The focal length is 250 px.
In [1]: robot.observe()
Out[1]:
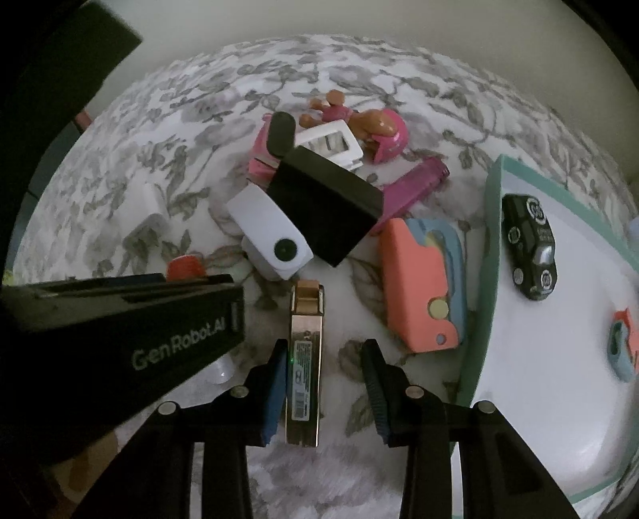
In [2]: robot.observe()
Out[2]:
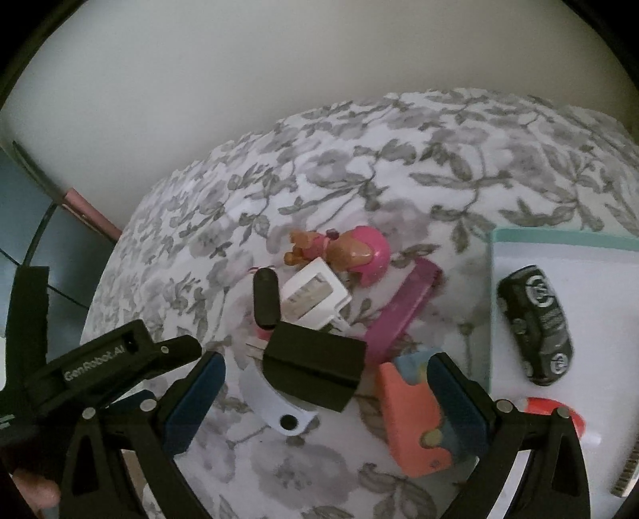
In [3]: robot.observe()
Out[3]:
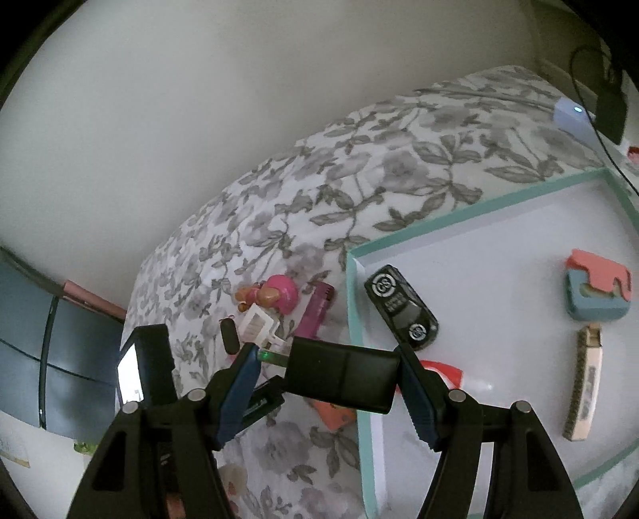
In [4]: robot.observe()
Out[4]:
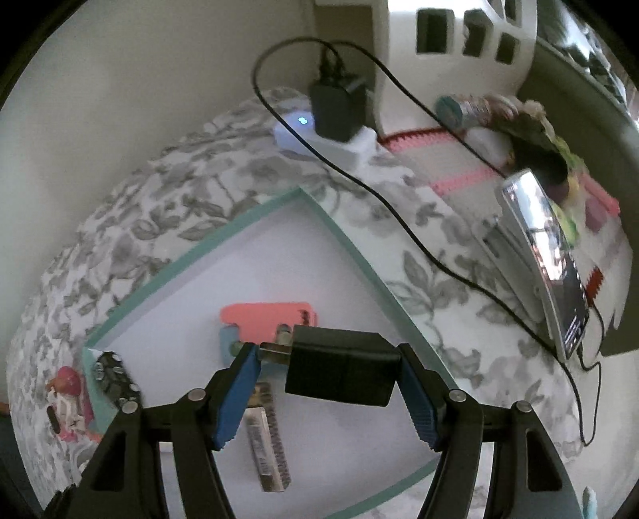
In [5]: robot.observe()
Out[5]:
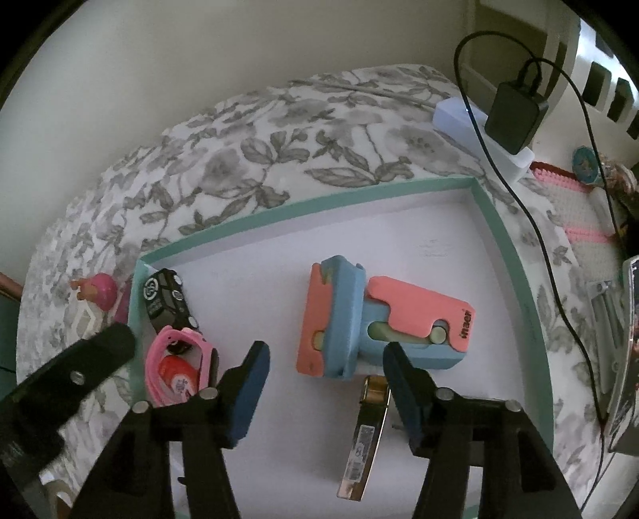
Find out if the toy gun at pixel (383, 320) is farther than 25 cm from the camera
Nope
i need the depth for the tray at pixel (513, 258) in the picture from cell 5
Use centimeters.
12.8 cm
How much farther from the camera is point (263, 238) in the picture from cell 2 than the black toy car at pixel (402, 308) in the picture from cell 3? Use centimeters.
7.4 cm
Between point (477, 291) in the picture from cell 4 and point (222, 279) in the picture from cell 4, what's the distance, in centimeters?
21.2 cm
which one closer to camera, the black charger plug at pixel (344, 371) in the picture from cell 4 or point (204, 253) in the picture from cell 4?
The black charger plug at pixel (344, 371) in the picture from cell 4
